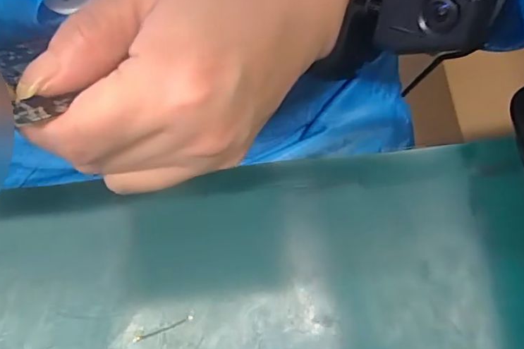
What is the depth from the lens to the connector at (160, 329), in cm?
20.8
